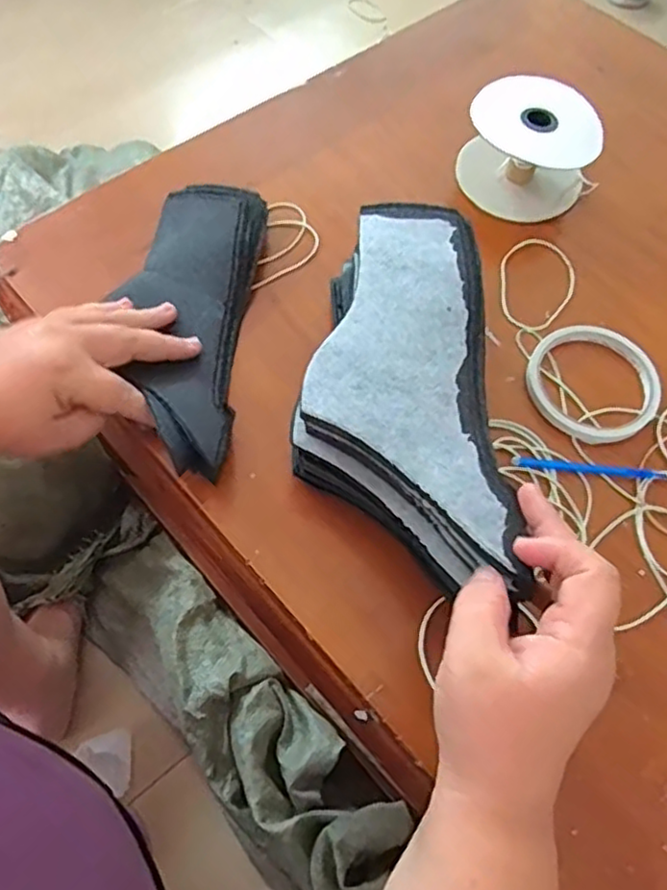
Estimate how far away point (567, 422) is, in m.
0.454
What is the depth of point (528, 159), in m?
0.493
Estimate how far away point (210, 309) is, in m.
0.432
